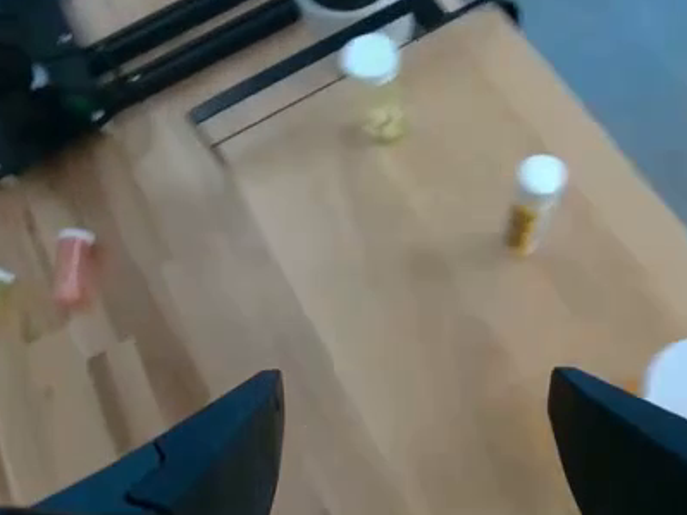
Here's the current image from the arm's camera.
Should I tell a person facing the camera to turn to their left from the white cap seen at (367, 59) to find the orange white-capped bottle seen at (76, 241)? no
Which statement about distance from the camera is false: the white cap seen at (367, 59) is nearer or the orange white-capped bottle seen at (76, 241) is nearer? the orange white-capped bottle is nearer
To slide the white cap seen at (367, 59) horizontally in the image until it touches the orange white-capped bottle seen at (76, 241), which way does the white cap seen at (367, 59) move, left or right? left
